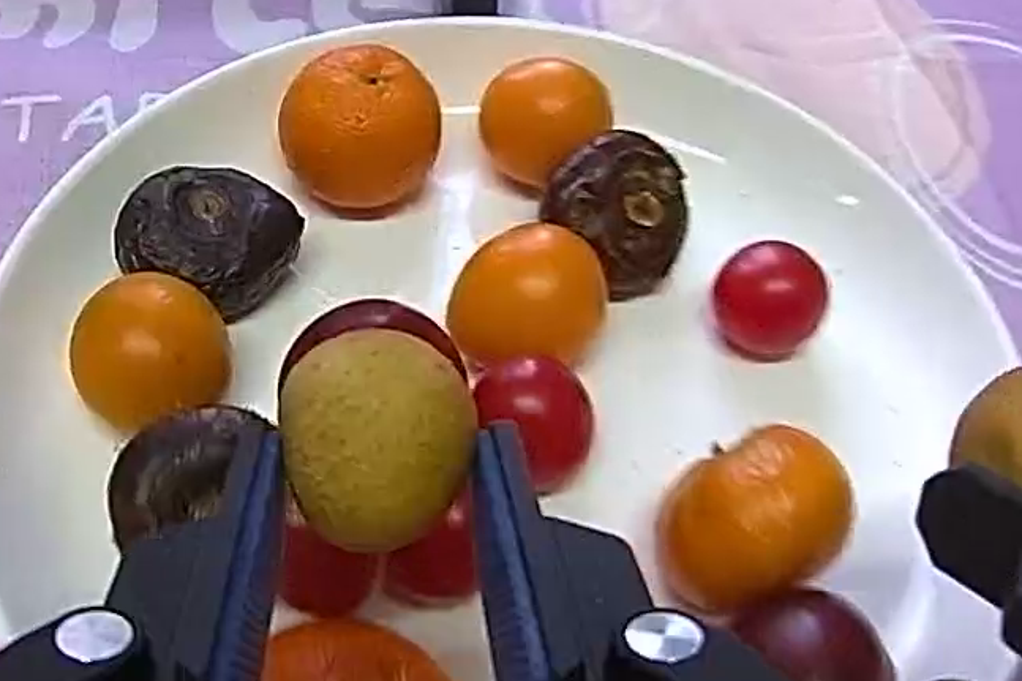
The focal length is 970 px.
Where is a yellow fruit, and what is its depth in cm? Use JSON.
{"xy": [376, 436], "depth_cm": 11.0}
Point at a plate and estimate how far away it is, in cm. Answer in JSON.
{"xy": [879, 188], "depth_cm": 25.3}
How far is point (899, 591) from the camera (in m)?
0.19
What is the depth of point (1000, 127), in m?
0.31
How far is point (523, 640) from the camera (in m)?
0.08
